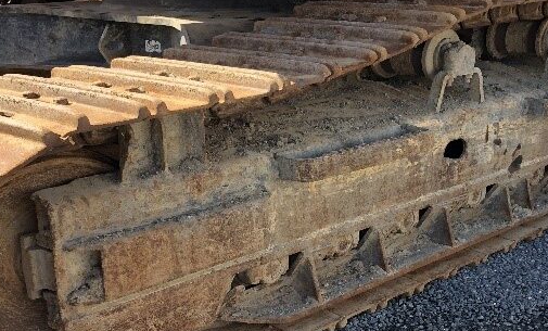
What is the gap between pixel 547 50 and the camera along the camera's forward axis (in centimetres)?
506

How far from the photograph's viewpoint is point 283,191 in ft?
11.7

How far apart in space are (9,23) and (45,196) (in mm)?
2441

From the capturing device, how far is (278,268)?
366 centimetres

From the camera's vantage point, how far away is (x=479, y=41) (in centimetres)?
497

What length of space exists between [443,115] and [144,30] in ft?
5.21

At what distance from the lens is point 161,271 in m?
3.20

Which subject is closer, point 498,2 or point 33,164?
point 33,164

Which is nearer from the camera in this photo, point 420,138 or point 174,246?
point 174,246

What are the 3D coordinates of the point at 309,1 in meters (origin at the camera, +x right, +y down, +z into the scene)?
(0.19, -0.85, 4.55)

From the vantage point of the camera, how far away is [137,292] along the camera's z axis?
315 cm

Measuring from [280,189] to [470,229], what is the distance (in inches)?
59.3

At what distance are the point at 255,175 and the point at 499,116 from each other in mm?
1638

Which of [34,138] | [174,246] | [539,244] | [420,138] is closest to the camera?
[34,138]

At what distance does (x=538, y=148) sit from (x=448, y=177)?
83 centimetres

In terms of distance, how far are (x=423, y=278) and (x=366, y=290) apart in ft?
1.20

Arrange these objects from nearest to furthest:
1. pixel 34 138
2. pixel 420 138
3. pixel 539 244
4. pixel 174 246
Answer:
pixel 34 138
pixel 174 246
pixel 420 138
pixel 539 244

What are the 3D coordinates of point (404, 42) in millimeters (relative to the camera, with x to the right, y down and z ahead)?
(546, -513, 3646)

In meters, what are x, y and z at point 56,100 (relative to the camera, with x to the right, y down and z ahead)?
(-0.73, -0.22, 2.94)

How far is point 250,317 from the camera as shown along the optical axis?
3.59 m

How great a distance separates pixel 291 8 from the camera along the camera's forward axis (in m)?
4.70

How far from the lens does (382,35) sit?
371 cm

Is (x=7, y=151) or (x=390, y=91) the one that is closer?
(x=7, y=151)
